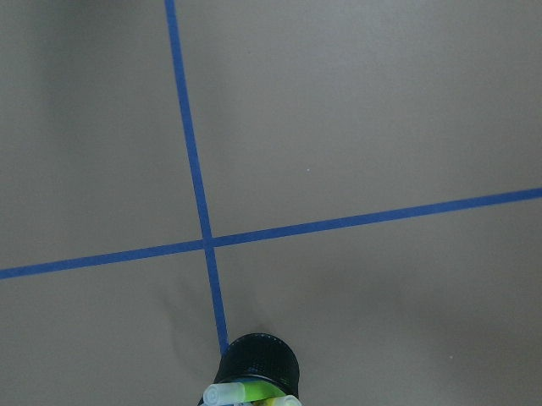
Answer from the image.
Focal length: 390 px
What's the camera's distance to point (252, 106)? Answer: 40.6 cm
From the camera, how far is point (114, 44)? Answer: 41.6 cm
So how far away from us is point (318, 255) in this picture? Answer: 40.5 cm
Distance of point (252, 106) relative to point (293, 150)? Answer: 6.2 cm
the depth at point (351, 145)? Answer: 39.9 cm
What's the range from the camera to point (187, 77)? Answer: 41.1 cm
